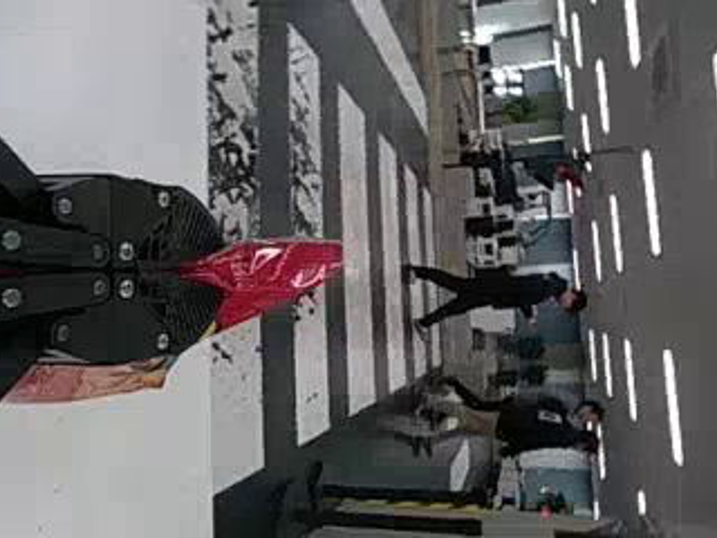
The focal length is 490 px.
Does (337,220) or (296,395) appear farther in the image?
(337,220)

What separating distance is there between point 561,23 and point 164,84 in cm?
1228.7

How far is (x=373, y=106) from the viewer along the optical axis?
412.2 centimetres

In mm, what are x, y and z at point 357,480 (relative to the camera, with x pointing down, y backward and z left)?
(1387, -3183, 6)

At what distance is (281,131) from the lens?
2.51m

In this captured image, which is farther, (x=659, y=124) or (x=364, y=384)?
(x=659, y=124)

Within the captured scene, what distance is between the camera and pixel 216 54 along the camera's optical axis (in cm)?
200.8

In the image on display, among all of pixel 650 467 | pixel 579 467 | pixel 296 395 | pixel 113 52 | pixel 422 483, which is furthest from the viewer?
pixel 579 467

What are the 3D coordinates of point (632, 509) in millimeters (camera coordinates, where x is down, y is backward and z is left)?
(4053, -7970, -4609)

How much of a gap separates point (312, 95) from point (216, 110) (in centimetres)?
106.3

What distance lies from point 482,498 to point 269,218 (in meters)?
1.74

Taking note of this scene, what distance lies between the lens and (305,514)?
2251mm

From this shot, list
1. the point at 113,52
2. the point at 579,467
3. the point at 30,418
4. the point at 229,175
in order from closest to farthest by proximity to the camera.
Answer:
1. the point at 30,418
2. the point at 113,52
3. the point at 229,175
4. the point at 579,467

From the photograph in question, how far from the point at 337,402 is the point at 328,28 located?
244.2 cm

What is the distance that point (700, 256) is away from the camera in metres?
4.30

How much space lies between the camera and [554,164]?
616.2cm

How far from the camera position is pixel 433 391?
224.42 inches

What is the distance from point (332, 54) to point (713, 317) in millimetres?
3830

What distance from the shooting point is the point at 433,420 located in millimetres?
5602

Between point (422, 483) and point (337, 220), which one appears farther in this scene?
point (422, 483)

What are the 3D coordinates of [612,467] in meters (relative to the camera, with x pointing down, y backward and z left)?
(4.069, -9.748, -5.209)

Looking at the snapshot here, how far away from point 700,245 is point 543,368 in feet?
33.57

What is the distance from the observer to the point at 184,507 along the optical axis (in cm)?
56.1
